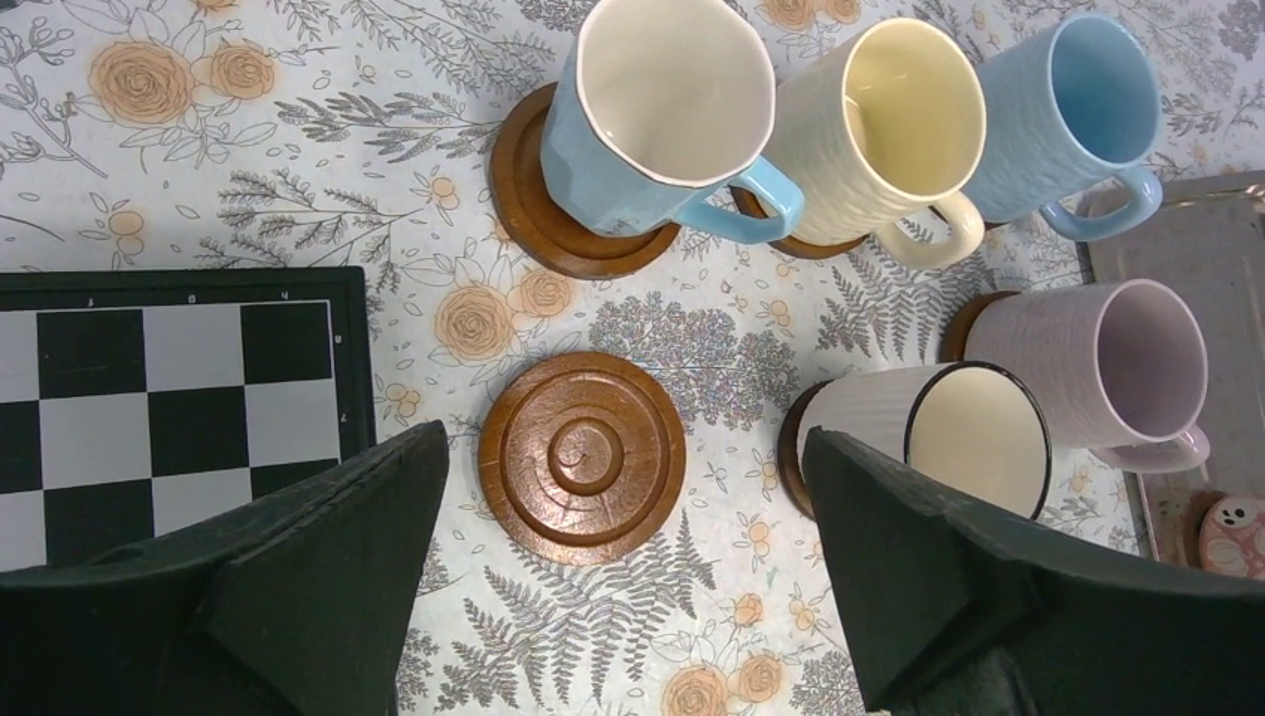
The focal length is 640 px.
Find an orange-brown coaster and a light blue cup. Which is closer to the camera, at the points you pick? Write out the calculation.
Orange-brown coaster: pixel (582, 443), depth ≈ 33.5 cm
Light blue cup: pixel (1068, 85), depth ≈ 39.4 cm
Comparison: 33.5 < 39.4
Answer: orange-brown coaster
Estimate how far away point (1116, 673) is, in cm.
5.8
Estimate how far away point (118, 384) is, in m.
0.26
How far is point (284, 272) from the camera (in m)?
0.28
